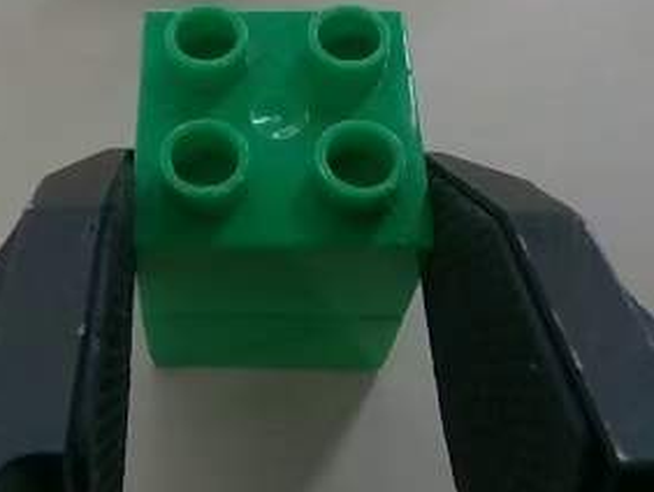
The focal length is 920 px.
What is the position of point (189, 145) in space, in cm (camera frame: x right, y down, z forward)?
(-1.3, -1.0, 8.6)

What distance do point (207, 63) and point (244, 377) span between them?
0.04m

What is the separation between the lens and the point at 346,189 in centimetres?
8.4

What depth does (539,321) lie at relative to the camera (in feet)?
0.23

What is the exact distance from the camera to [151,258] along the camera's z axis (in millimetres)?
87

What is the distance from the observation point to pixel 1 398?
6.0 centimetres

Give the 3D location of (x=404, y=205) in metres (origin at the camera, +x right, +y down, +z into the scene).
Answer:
(0.007, -0.004, 0.088)

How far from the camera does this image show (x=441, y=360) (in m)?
0.09

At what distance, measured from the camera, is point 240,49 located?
0.09m

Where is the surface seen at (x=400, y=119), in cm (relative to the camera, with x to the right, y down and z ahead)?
(0.7, -1.3, 9.2)

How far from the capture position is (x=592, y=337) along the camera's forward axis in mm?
67

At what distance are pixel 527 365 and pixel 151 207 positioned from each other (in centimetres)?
3.7

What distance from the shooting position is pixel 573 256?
0.242 feet

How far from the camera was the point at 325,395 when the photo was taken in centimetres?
11.6
